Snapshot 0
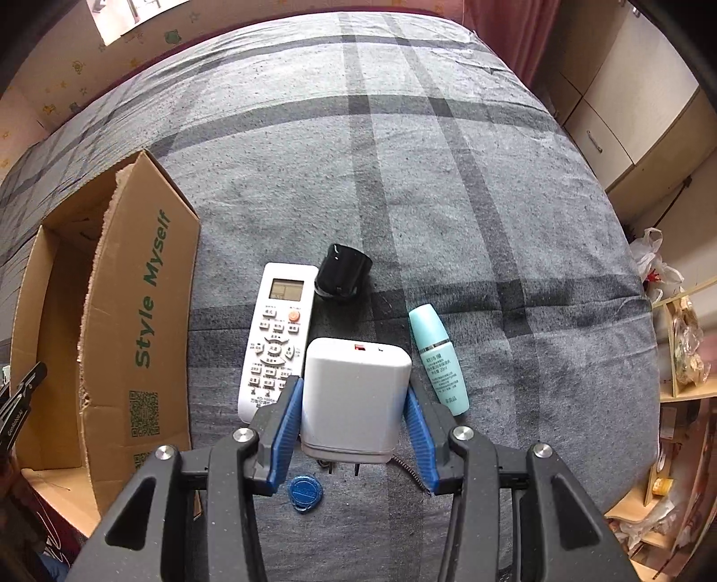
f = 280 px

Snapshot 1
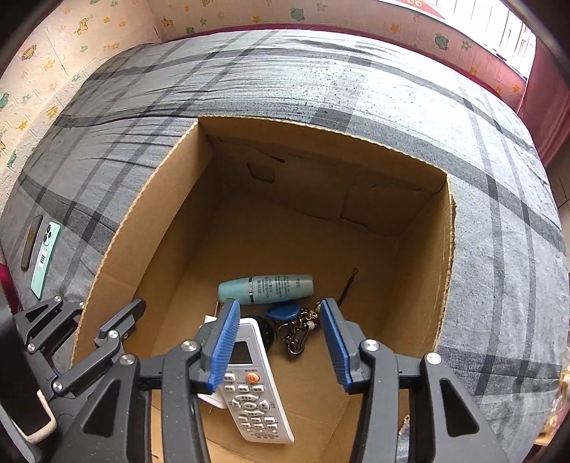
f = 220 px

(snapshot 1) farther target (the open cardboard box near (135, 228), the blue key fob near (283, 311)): The blue key fob
